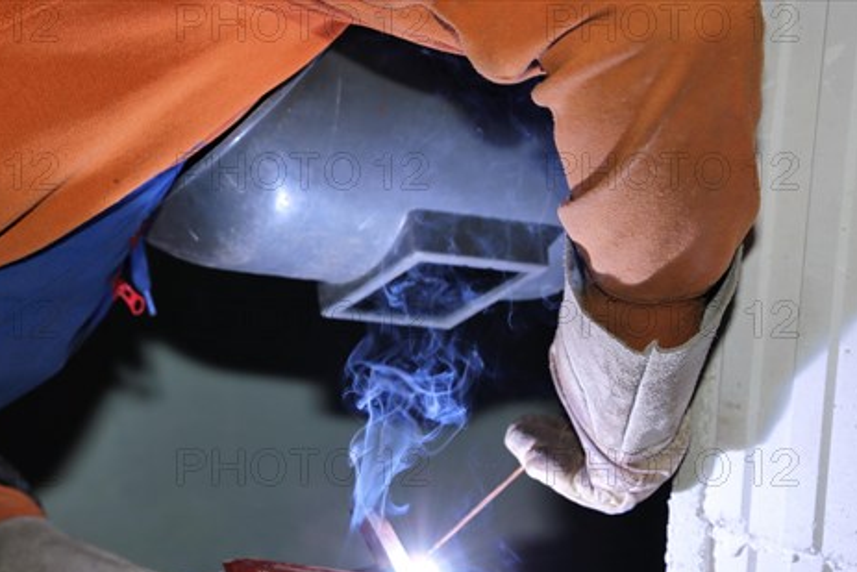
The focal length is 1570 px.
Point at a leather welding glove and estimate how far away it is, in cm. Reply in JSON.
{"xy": [615, 404], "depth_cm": 108.9}
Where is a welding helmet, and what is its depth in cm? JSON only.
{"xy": [382, 189], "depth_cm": 120.4}
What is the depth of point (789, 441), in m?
1.186
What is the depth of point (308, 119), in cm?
117.0
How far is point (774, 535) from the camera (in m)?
1.205
